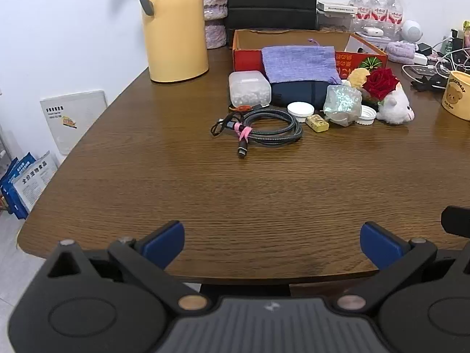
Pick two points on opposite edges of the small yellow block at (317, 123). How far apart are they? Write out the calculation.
Actual size ≈ 3.5 cm
Opposite edges: (308, 116), (326, 131)
Size in pixels = √((326 − 308)² + (131 − 116)²) = 23 px
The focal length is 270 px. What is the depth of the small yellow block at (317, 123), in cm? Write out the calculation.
Distance from the camera = focal length × actual size ÷ size in pixels = 270 × 3.5 ÷ 23 = 41.1 cm
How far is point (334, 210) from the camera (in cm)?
26.9
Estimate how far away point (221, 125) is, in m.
0.38
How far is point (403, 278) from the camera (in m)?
0.07
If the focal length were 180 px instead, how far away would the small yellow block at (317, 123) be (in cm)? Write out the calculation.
Distance from the camera = focal length × actual size ÷ size in pixels = 180 × 3.5 ÷ 23 = 27.4 cm
